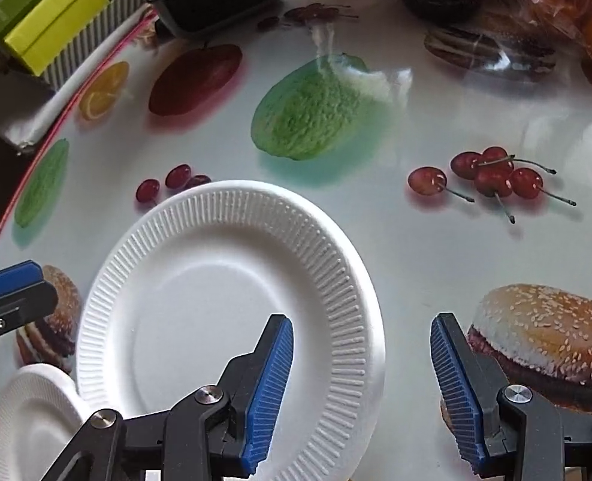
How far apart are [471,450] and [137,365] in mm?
170

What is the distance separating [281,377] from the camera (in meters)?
0.104

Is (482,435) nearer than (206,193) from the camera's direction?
Yes

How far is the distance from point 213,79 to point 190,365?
7.89 inches

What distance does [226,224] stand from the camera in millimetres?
187

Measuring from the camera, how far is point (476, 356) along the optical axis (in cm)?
8.6

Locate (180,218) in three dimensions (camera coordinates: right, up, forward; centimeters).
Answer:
(-6.4, 1.1, 19.6)

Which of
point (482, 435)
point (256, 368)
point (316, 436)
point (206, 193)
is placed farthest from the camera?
point (206, 193)

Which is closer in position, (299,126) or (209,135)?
(299,126)

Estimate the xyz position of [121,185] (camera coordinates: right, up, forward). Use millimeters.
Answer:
(-127, 37, 242)

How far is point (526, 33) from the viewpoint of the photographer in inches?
7.67

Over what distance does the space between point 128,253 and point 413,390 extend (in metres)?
0.167

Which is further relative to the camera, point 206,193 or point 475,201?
point 206,193

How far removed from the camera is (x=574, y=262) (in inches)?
5.31

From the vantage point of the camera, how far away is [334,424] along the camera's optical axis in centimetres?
12.9

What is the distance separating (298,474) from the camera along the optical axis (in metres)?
0.125

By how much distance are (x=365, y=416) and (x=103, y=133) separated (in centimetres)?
29.0

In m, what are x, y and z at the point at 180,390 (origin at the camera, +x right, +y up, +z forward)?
(-0.059, -0.073, 0.166)

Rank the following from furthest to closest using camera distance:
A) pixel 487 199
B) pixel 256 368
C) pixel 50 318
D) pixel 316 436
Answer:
pixel 50 318, pixel 487 199, pixel 316 436, pixel 256 368

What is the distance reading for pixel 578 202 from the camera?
0.144 metres

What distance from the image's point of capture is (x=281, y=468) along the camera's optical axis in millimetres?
131

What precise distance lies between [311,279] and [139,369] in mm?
108

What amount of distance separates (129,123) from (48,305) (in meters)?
0.164
